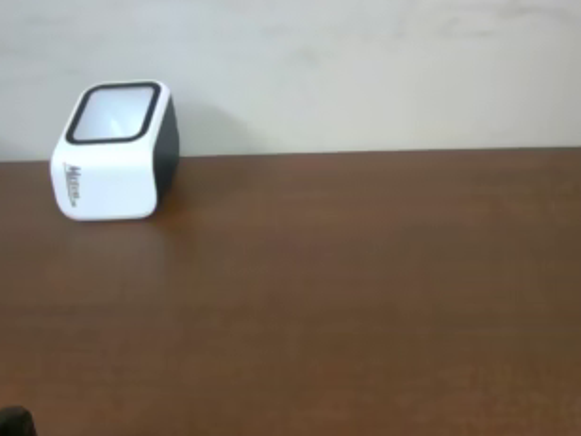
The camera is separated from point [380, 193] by 0.539 meters.
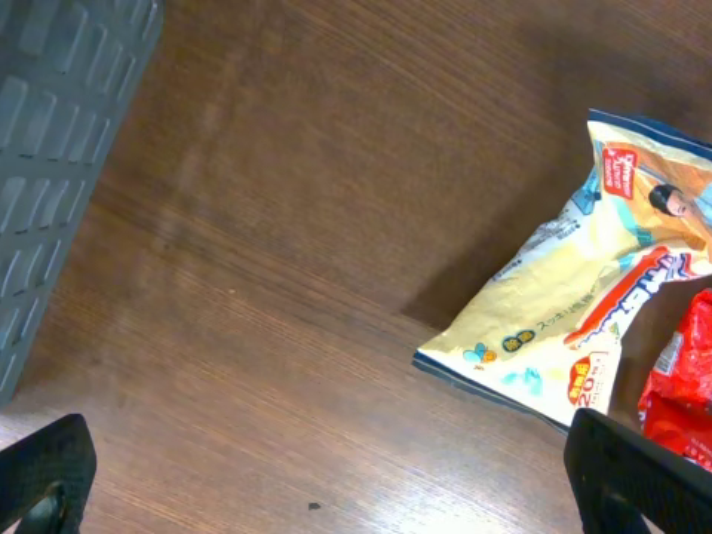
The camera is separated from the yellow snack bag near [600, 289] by 0.277 meters.
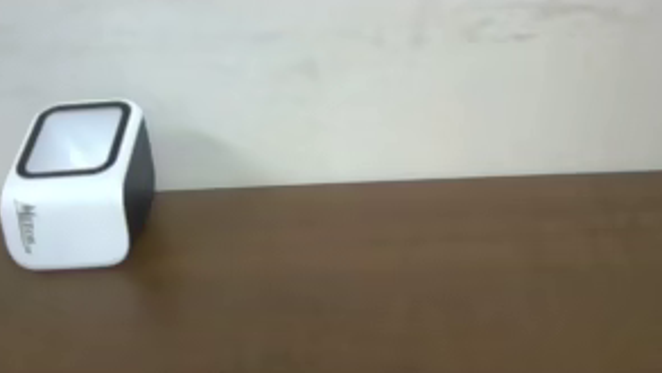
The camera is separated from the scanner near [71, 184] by 0.516 meters.
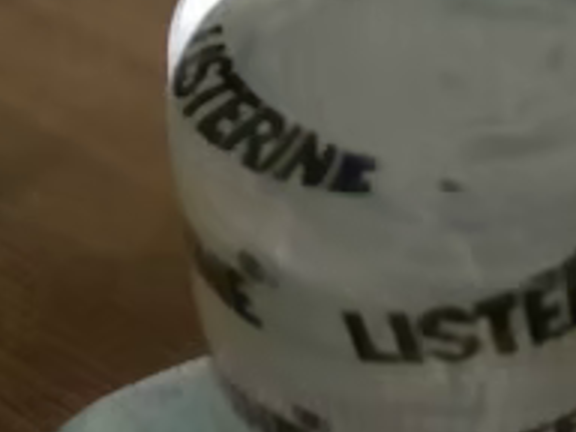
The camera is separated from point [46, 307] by 0.268 meters.
